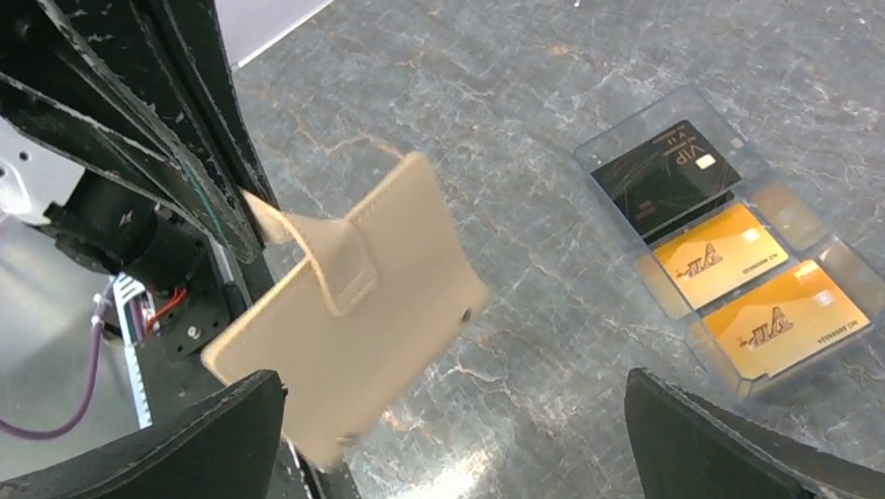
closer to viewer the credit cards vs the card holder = The card holder
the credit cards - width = 7 centimetres
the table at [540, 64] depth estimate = 54 centimetres
